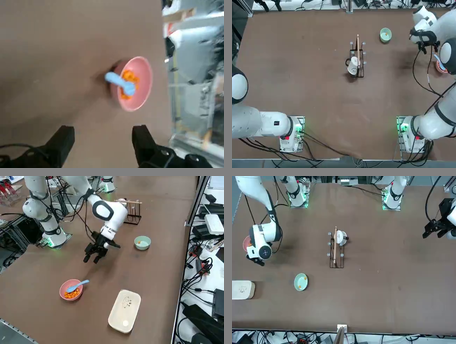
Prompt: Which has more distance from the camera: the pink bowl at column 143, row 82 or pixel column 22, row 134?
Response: the pink bowl at column 143, row 82

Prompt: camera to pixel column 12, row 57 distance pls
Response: 19.4 cm

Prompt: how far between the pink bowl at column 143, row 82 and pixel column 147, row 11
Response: 22.5 cm

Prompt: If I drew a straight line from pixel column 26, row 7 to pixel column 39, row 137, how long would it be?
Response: 21.1 cm

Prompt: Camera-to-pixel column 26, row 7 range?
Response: 19.7 cm

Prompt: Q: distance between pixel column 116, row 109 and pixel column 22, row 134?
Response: 23.1 cm

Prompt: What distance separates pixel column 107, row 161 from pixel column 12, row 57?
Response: 35.3 cm

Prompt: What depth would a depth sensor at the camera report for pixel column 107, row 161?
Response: 39.2 cm

